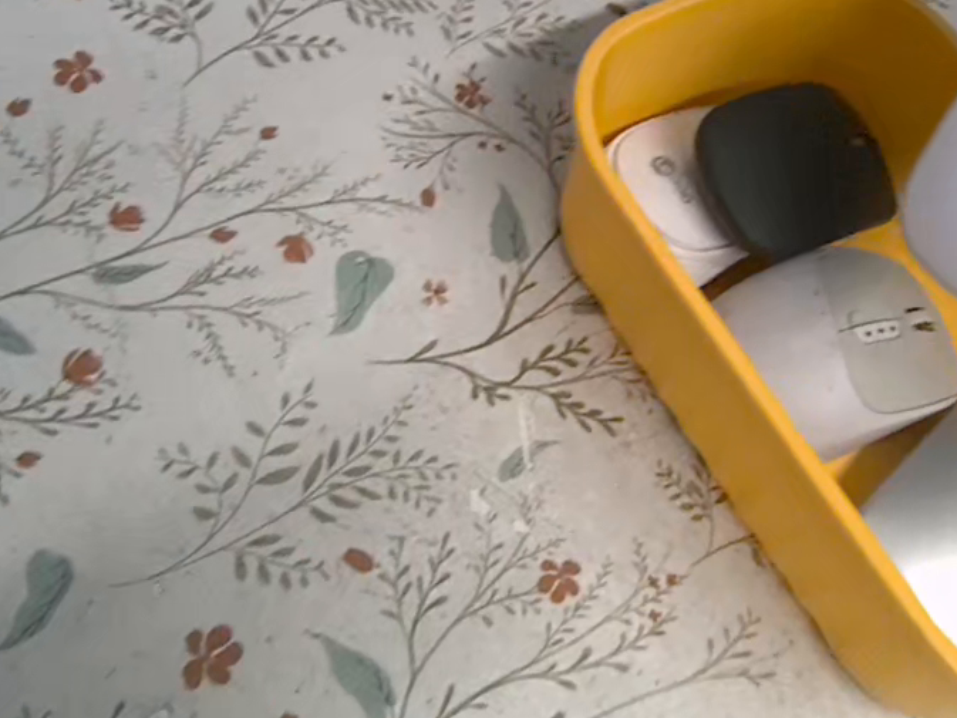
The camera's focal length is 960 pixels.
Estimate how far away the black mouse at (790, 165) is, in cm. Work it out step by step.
Physical span ~ 5.7 cm
Endpoints: (762, 90), (820, 246)
Apparent span = sqrt((820 - 762)**2 + (246 - 90)**2) = 166 px
Depth = focal length * physical span / apparent span = 960 * 5.7 / 166 = 33.0 cm
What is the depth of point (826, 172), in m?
0.335
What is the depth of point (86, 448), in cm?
28.4
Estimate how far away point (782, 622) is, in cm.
30.9
